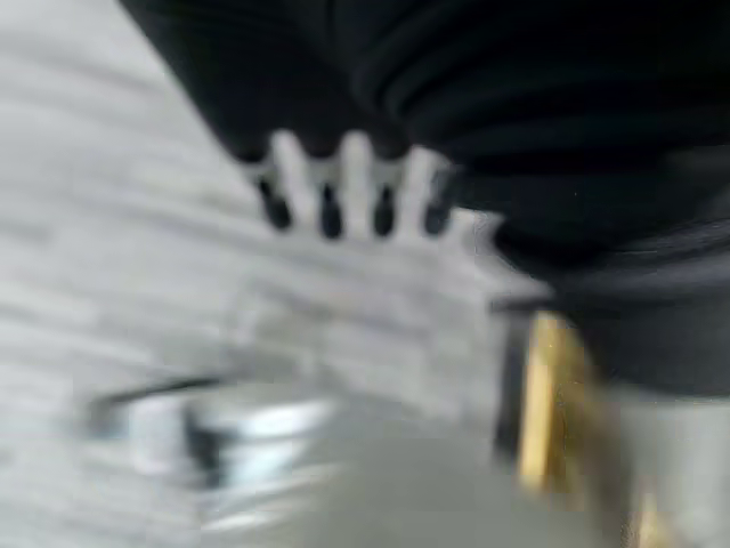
Out of the spot at (630, 312) and the spot at (241, 56), which one is the farther away? Use a full sentence. -> Checking the spot at (630, 312) against the spot at (241, 56), the farther from the camera turns out to be the spot at (630, 312).
I'd like to know which is nearer the camera: the spot at (230, 32) or the spot at (708, 313). Use a full sentence. -> Out of the spot at (230, 32) and the spot at (708, 313), closest to the camera is the spot at (230, 32).
What's the distance to the spot at (413, 292) from the camera position in inches? Use a full sentence. -> The camera's distance to the spot at (413, 292) comes out to 25.3 inches.
Please give distance of the spot at (413, 292) from the spot at (353, 506). I need it in inches. Use a full sentence. -> Measured point to point, the spot at (413, 292) and the spot at (353, 506) are 19.7 inches apart.
Okay, the spot at (353, 506) versus the spot at (169, 63): which one's closer to the camera? Use a full sentence. -> Looking at the spot at (353, 506) and the spot at (169, 63), what sits nearer the lens is the spot at (169, 63).
What's the 3D distance the spot at (708, 313) to the spot at (630, 312) in inches? Use a full sentence. -> Measured point to point, the spot at (708, 313) and the spot at (630, 312) are 0.7 inches apart.
